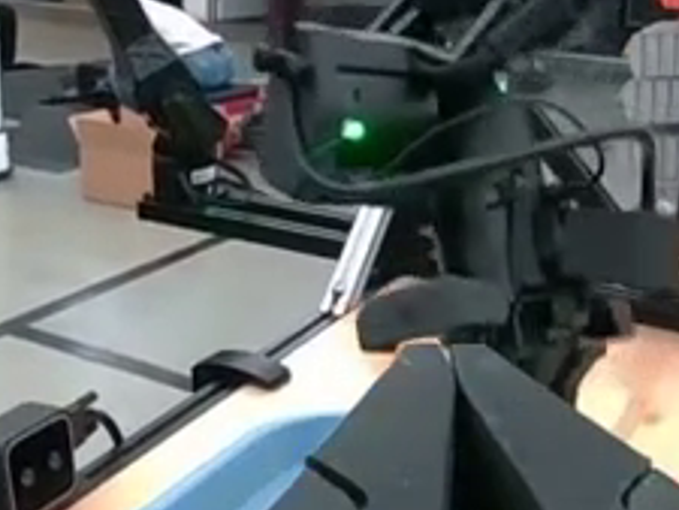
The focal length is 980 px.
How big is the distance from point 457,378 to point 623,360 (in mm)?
584

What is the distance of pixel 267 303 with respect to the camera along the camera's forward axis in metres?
2.635

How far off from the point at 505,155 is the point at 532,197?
0.024m

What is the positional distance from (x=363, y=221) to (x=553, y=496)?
2.185 feet

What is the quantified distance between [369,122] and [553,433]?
13.60 inches

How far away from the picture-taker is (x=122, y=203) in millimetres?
3350

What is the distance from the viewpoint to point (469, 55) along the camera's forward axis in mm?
427

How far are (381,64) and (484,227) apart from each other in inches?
3.25

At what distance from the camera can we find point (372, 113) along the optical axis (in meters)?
0.416

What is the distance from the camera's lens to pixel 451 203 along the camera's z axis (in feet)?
1.379

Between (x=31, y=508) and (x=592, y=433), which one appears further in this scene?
(x=31, y=508)

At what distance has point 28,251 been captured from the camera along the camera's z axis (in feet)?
9.481

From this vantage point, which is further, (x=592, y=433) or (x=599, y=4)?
(x=599, y=4)

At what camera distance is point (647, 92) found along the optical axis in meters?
2.403

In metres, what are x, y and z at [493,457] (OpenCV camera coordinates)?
(0.012, 0.016, 0.079)

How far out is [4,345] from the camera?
2.289m

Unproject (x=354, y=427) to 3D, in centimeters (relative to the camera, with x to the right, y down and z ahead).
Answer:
(0.1, 1.4, 8.1)

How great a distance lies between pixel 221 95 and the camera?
0.841 metres

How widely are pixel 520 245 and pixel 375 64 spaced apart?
9.9cm

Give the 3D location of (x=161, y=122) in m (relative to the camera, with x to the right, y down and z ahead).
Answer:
(-0.152, -0.115, 0.833)
